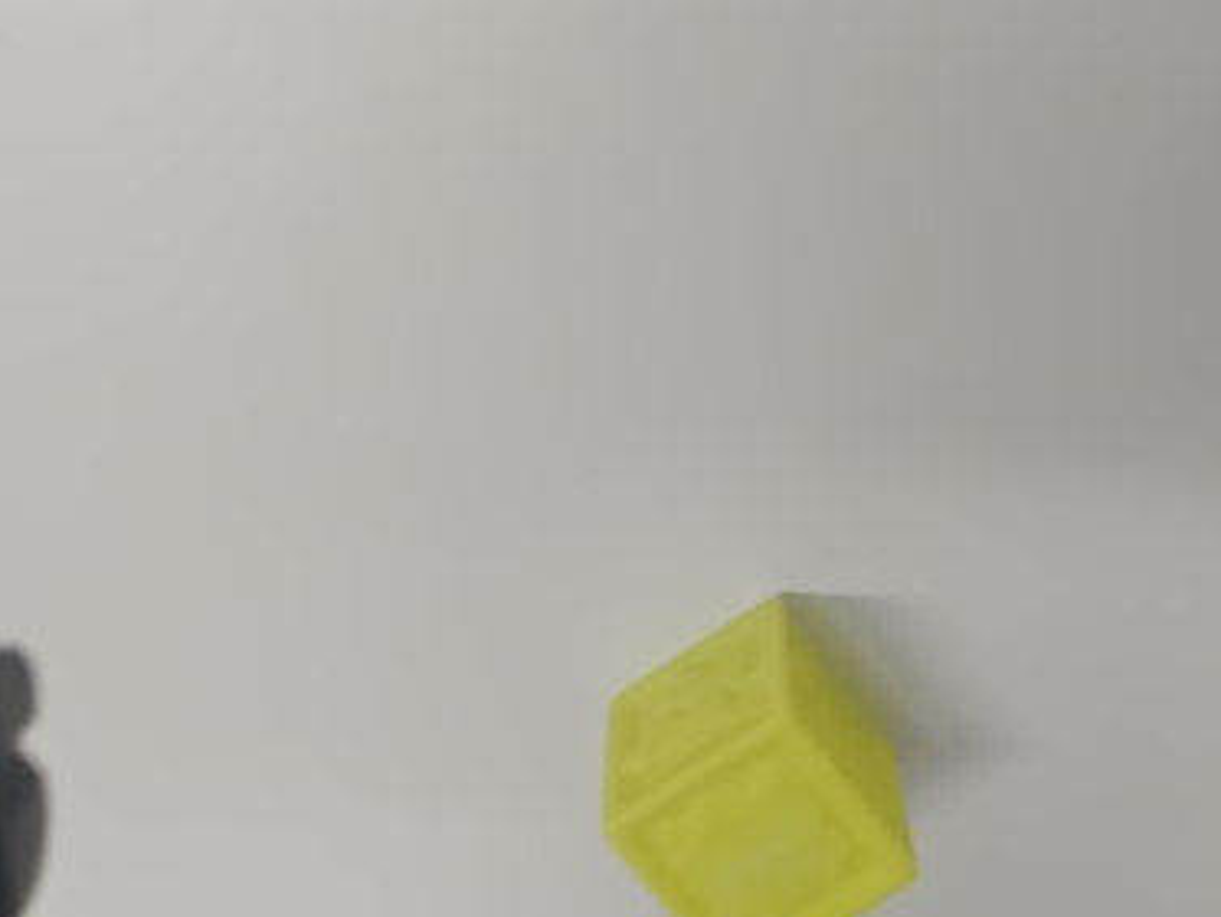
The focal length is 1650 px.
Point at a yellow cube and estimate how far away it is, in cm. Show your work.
Pixel: (754, 797)
Endpoints: (639, 871), (868, 718)
Size in the image = √((868 - 639)² + (871 - 718)²) = 275 px
Actual size ≈ 6.9 cm
Depth = focal length × actual size / size in the image = 1650 × 6.9 / 275 = 41.4 cm
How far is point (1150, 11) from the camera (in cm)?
38.1
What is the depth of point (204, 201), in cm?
39.1
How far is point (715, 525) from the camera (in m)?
0.419
